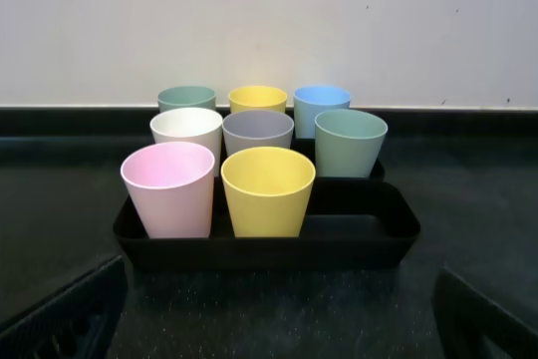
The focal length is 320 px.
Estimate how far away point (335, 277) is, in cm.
28.3
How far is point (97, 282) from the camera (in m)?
0.084
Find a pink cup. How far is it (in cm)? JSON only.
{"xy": [167, 189], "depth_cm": 23.6}
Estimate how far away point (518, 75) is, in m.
0.463
